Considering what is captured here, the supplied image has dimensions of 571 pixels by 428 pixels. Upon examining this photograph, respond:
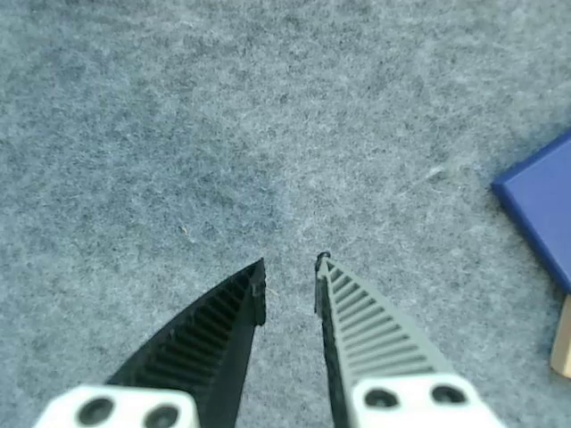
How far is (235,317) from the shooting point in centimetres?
10.3

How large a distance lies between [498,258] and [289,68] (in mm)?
102

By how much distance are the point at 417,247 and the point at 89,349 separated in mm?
134

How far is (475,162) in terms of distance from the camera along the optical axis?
14.3 cm

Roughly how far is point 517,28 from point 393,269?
93 millimetres

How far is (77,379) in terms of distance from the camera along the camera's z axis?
16.4 centimetres

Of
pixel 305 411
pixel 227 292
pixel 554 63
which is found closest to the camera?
pixel 227 292

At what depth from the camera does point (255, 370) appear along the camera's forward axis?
15.7cm

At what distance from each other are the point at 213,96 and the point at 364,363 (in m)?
0.11

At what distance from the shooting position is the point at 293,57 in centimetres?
14.5

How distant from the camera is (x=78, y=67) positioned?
0.15 m

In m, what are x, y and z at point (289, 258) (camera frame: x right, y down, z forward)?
(0.002, 0.016, 0.152)

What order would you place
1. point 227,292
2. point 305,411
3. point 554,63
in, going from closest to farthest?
point 227,292 → point 554,63 → point 305,411

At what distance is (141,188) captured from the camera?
0.15 metres

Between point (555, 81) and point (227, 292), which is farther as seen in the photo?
point (555, 81)

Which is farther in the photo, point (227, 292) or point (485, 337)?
point (485, 337)

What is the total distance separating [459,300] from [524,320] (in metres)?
0.02

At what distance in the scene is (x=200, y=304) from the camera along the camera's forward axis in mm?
105

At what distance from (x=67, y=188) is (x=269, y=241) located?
8.1 cm

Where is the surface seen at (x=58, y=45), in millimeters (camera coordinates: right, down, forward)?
(-85, -63, 151)

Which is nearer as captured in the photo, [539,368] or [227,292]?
[227,292]

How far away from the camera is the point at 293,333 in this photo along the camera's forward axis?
0.15 m

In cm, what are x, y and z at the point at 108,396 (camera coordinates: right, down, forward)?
(-3.2, 3.3, 7.3)
